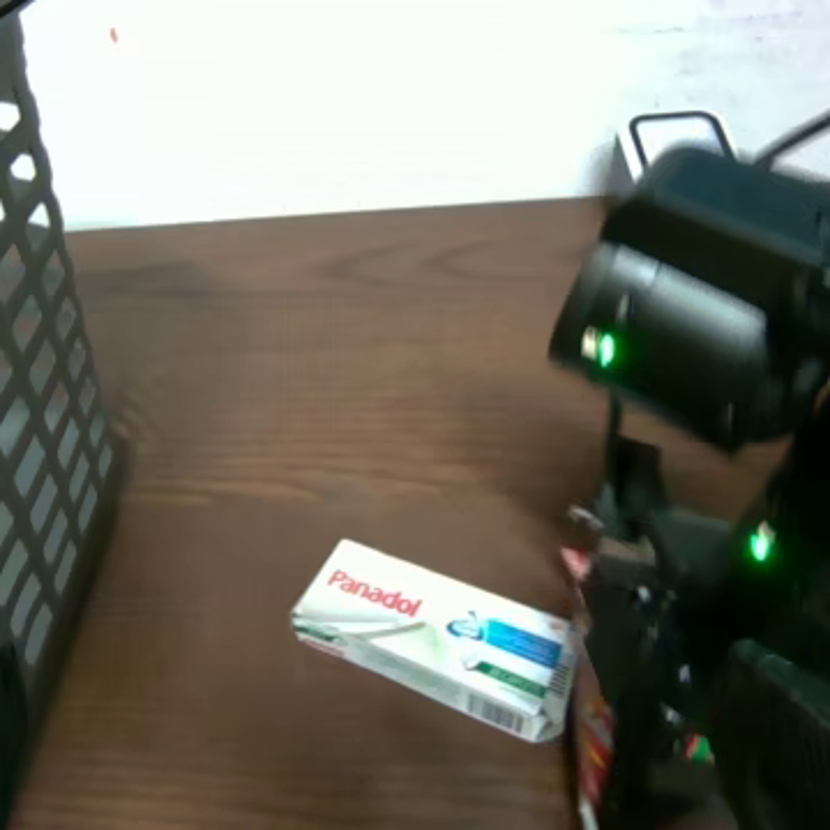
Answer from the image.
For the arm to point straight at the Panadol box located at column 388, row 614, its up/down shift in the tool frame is 16.4 cm down.
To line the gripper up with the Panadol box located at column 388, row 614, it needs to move 0.9 cm to the right.
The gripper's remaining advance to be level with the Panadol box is 20.2 cm.
